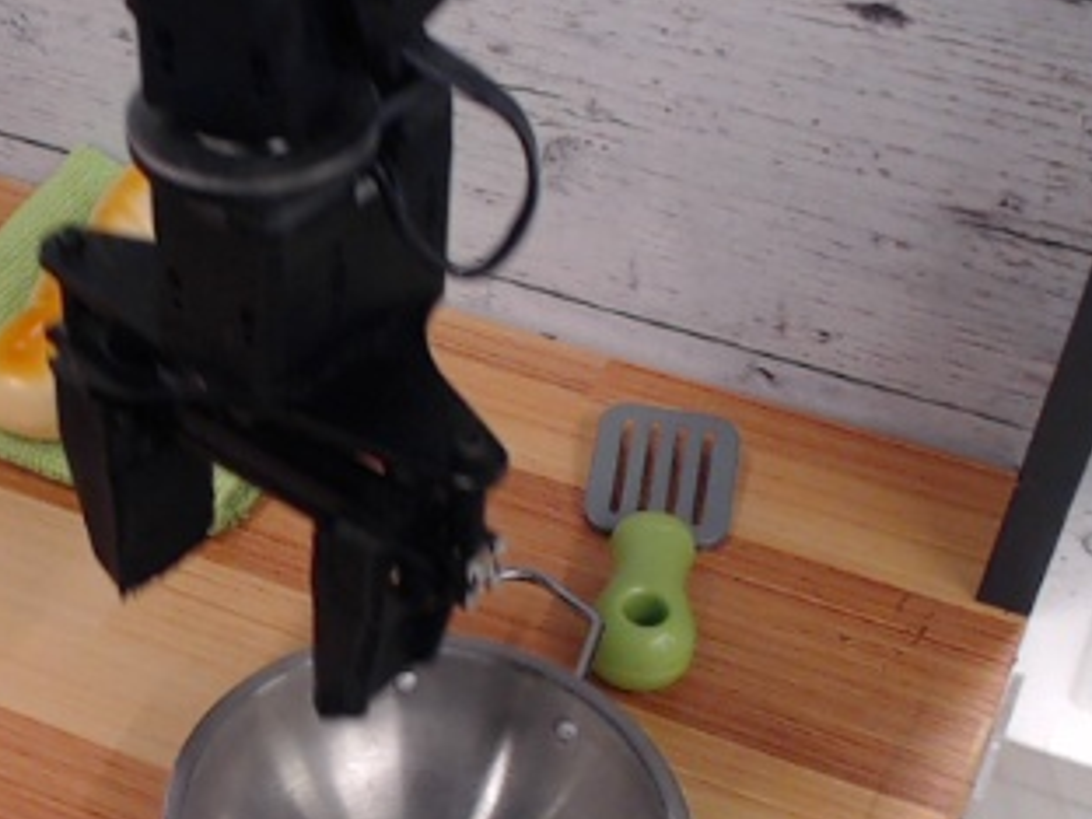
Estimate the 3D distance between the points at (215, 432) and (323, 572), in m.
0.036
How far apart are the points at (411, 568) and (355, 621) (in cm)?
1.3
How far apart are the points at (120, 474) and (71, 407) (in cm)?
1.7
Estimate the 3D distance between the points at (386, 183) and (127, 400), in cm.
6.9
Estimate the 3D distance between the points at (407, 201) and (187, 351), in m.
0.045
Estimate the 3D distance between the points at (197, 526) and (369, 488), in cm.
6.9
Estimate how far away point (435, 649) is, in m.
0.388
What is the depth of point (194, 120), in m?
0.327
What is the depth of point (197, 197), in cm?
33.6
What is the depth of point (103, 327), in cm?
38.8
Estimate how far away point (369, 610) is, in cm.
35.6
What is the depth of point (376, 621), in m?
0.357
